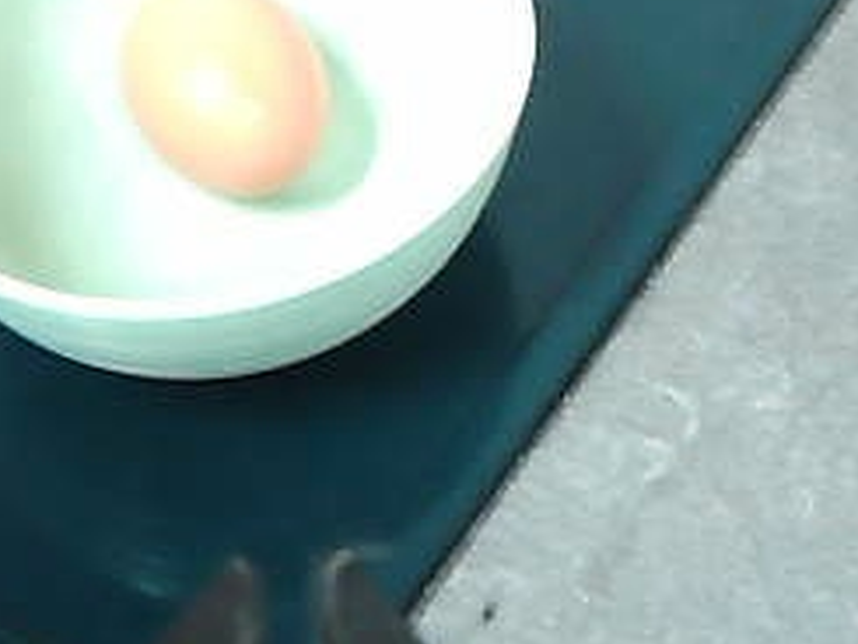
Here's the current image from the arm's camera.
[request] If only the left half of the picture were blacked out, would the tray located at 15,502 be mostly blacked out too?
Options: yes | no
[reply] yes
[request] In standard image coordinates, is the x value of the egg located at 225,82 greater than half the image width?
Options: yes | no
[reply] no
